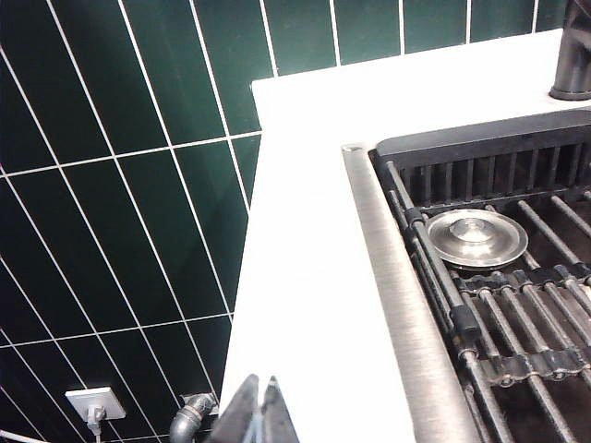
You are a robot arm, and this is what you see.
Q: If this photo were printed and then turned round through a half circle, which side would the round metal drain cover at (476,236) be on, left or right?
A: left
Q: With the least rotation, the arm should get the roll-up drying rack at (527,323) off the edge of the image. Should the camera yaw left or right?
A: left
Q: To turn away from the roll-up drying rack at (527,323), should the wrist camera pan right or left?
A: left
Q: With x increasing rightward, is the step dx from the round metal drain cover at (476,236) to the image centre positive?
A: no
